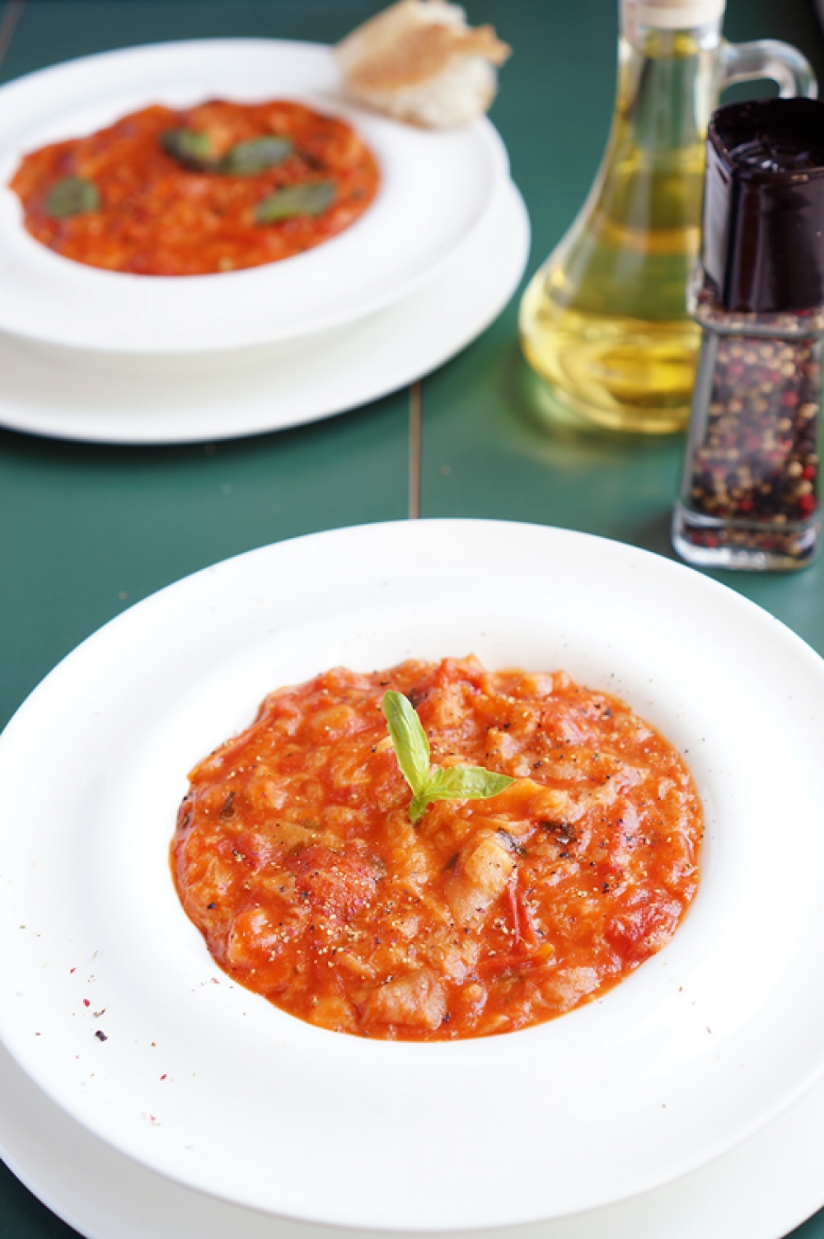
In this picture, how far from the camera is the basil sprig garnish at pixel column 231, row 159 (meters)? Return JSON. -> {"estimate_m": 0.902}
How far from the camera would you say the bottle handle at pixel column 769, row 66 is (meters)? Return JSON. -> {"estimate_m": 0.746}
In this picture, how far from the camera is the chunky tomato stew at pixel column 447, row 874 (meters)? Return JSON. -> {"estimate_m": 0.608}
